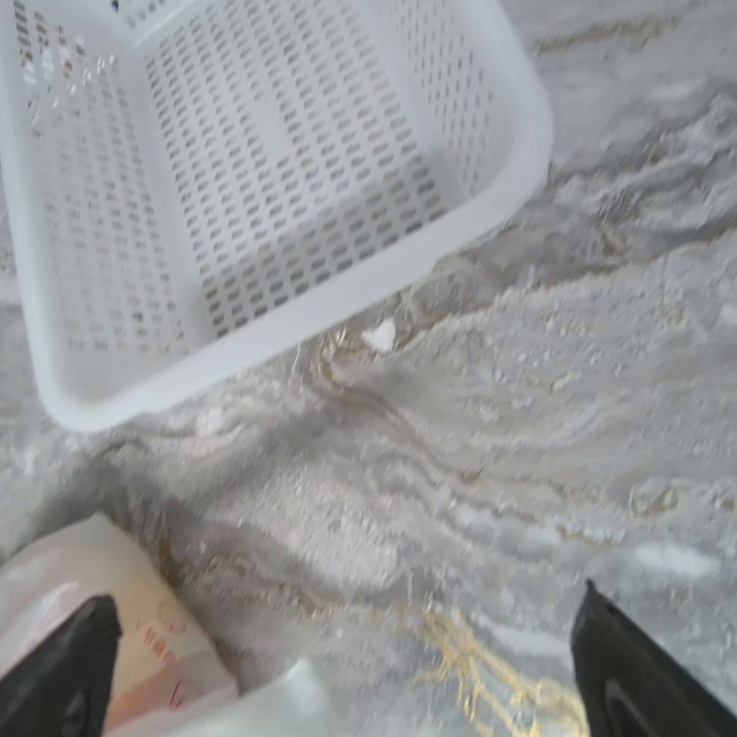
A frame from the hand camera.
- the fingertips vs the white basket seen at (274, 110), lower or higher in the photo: lower
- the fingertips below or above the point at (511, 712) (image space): above
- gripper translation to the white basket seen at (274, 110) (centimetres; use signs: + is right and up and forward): [-5.7, 6.4, 32.6]
